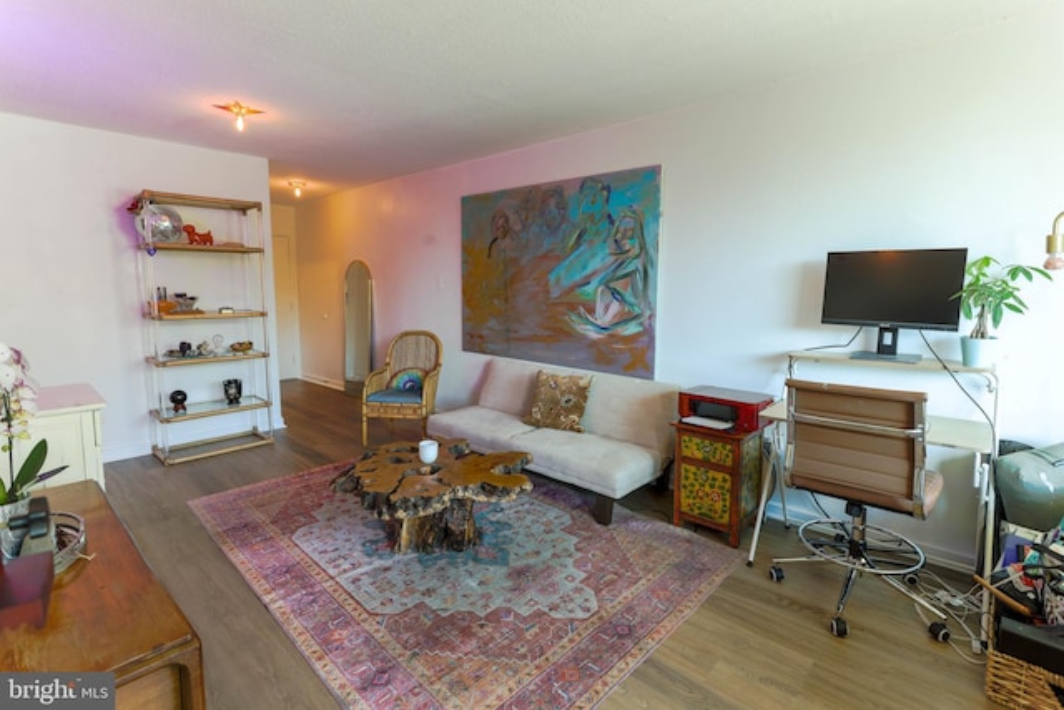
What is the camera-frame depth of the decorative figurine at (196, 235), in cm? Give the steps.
Edges: (183, 233), (213, 236)
Actual span parallel to the image plane ≈ 24.5 cm
Span in the image = √((213 - 183)² + (236 - 233)²) = 30 px
Focal length ≈ 510 px
Depth = focal length · actual span / span in the image = 510 · 24.5 / 30 = 416.5 cm
